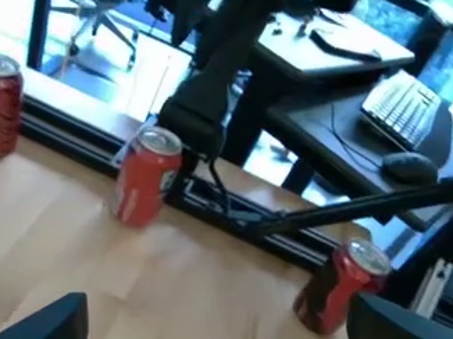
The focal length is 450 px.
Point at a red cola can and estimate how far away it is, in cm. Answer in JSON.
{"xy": [355, 274], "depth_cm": 49.8}
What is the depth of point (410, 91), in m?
1.10
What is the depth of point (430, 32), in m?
2.15
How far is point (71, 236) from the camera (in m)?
0.55
